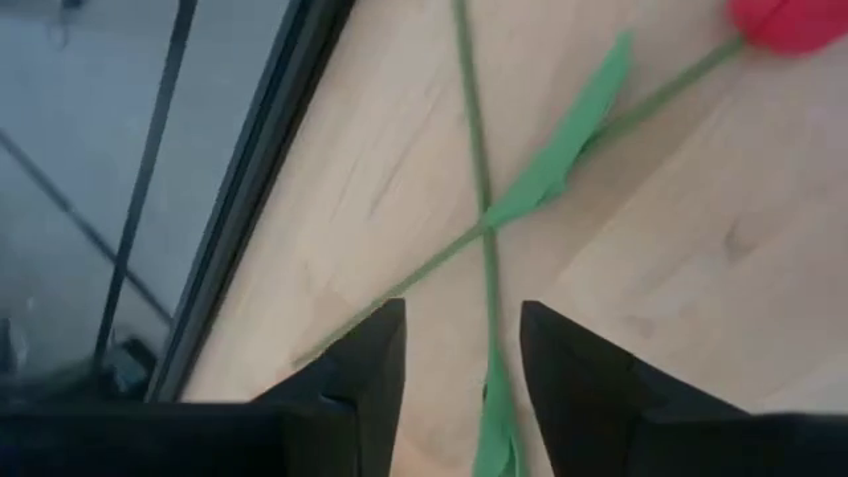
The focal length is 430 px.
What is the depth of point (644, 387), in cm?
6.4
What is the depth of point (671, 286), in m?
0.181
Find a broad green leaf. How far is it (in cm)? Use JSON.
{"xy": [537, 187], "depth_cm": 19.3}
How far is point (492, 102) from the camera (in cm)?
19.4
